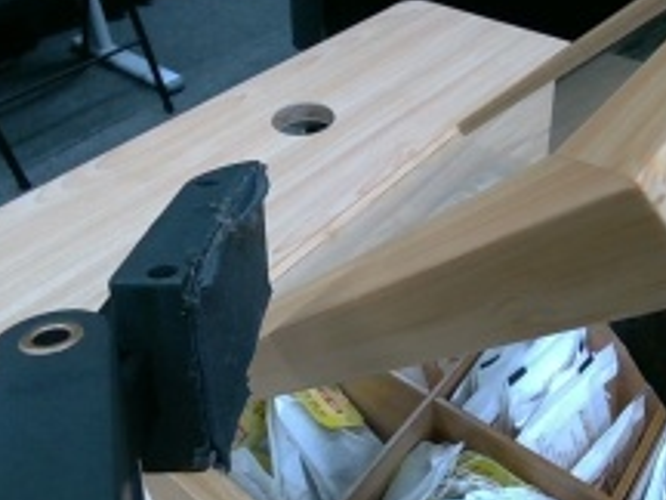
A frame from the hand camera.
1. Along the viewing direction, how far away is point (16, 106) in cm?
196.4
2. Along the viewing direction, how far away is point (275, 195) in cm?
46.1
3. Along the viewing direction, how far away is point (655, 479) in cm?
20.8
4. Along the viewing direction, how far away is point (541, 16) in cm?
103.8
